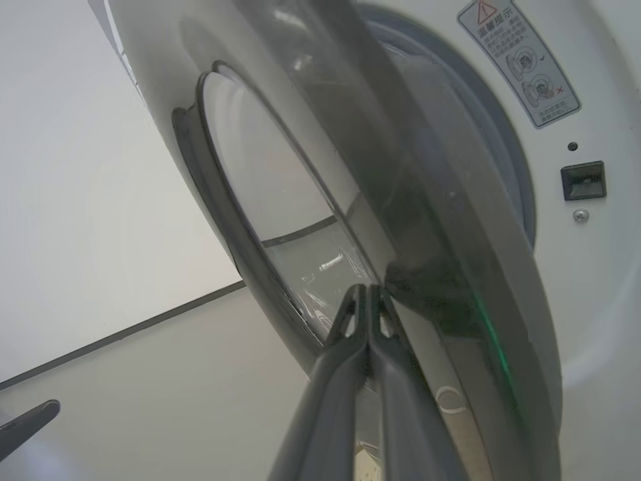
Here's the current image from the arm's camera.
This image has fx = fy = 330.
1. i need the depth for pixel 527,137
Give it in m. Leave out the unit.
0.170
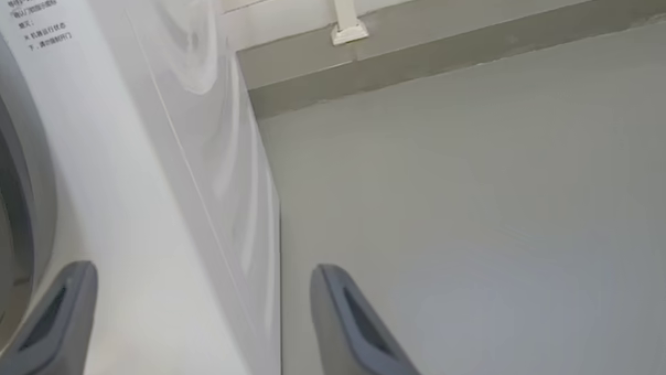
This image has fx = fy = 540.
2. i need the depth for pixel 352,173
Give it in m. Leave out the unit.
0.878
